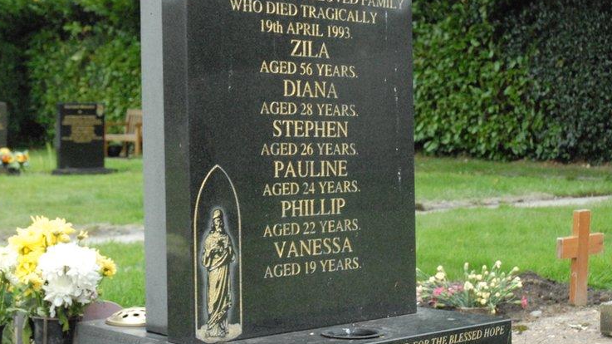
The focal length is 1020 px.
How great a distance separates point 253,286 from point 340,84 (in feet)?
3.60

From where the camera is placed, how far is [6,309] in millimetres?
4926

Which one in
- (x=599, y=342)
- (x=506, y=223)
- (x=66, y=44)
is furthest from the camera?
(x=66, y=44)

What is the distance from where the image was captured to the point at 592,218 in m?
9.58

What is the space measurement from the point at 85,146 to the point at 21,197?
522 cm

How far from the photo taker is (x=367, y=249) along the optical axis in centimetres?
503

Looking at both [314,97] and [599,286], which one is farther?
[599,286]

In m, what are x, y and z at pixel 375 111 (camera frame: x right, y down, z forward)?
(0.35, -0.30, 5.09)

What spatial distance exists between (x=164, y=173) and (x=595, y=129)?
39.9ft

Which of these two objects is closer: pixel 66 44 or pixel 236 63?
pixel 236 63

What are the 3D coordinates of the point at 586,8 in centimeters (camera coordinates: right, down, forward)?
(429, -249, 1554)

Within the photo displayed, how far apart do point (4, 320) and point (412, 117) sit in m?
2.25

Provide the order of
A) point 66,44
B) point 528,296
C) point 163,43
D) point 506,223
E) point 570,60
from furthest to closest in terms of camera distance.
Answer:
point 66,44
point 570,60
point 506,223
point 528,296
point 163,43

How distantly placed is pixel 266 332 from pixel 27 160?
1537cm

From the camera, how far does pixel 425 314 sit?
516 cm

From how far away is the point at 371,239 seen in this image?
505 cm

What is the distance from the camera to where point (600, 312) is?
561 centimetres

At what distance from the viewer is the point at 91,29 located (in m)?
26.2

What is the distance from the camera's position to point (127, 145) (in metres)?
24.0

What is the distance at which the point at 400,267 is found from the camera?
5.16 metres

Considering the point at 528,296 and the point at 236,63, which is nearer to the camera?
the point at 236,63

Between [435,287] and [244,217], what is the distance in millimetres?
2324

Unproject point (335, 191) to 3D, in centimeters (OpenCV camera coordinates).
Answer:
(14, 9, 489)
